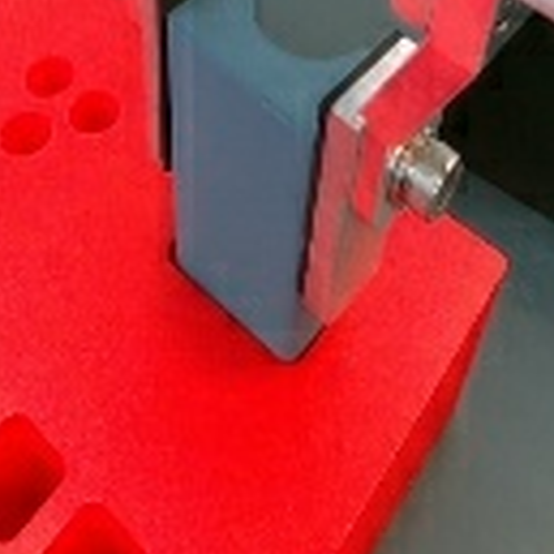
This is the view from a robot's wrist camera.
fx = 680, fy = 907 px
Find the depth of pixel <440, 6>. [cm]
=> 10 centimeters
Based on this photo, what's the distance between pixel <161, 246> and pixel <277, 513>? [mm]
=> 60 millimeters
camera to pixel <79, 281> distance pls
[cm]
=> 16 centimeters
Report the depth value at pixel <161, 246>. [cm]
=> 17 centimeters
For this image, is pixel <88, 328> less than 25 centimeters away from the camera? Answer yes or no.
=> yes
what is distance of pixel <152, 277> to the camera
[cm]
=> 16 centimeters
